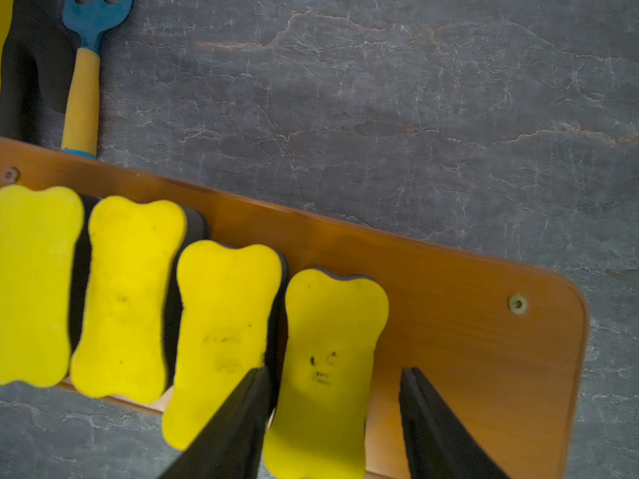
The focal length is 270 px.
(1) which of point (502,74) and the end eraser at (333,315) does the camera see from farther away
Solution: Point (502,74) is farther.
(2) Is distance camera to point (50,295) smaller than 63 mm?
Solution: no
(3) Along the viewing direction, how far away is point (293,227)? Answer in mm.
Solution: Close to 120 mm.
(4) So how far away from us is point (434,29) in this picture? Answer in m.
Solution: Point (434,29) sits about 0.264 m away.
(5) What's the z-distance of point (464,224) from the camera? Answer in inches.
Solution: About 10.0 in from the camera.
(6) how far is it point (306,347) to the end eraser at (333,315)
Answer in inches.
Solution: About 0.6 in.
